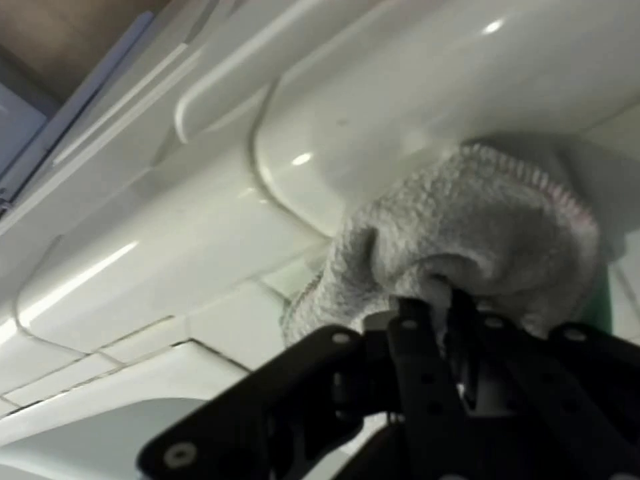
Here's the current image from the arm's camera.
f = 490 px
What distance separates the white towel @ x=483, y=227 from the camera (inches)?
5.5 inches
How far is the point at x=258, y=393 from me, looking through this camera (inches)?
3.9 inches
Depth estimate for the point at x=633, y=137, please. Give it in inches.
5.0 inches
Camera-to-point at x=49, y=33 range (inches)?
46.2 inches
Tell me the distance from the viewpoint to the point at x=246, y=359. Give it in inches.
9.6 inches
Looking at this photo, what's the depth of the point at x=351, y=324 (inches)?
6.5 inches
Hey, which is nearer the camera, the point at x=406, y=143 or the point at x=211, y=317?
the point at x=406, y=143
